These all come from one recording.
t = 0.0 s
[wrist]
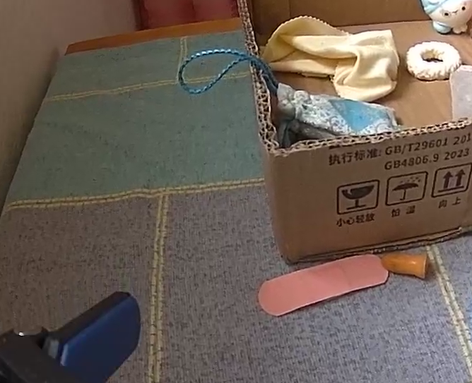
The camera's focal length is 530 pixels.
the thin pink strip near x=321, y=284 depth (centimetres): 26
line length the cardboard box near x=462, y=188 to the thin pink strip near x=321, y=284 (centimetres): 9
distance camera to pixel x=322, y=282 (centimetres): 26
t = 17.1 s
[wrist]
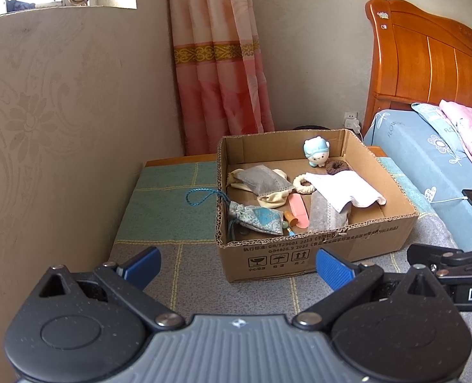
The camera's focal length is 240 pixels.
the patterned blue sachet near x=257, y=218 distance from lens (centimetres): 31
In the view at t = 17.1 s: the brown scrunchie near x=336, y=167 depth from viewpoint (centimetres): 42
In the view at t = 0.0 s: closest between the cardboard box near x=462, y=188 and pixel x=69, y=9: cardboard box near x=462, y=188
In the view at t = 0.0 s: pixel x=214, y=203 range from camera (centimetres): 31
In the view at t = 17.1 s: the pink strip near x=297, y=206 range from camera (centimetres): 35
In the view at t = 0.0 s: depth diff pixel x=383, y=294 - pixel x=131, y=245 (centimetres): -5
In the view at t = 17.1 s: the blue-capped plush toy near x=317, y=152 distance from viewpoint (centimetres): 40
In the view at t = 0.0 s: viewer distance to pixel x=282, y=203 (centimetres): 24
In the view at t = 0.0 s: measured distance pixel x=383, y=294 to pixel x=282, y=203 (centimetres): 7
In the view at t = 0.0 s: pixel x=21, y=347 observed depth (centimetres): 9
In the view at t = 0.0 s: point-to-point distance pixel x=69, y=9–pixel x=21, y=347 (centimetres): 51
